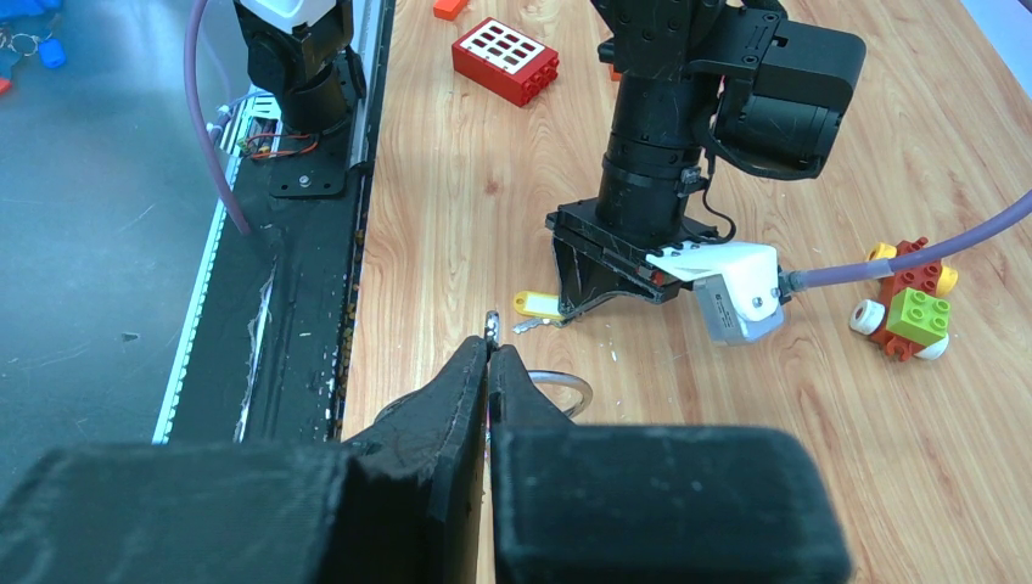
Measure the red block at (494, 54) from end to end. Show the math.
Actual size ≈ 10.5 cm
Opposite edges: (463, 36), (547, 85)
Size in the image = √((547 − 463)² + (85 − 36)²) = 97 px
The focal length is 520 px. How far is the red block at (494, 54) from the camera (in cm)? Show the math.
Depth = focal length × actual size / size in the image = 520 × 10.5 / 97 = 56.3 cm
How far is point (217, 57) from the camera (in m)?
0.588
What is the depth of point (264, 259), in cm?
45.7
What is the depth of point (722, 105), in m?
0.276
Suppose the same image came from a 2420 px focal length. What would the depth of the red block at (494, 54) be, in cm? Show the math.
Depth = focal length × actual size / size in the image = 2420 × 10.5 / 97 = 262.0 cm
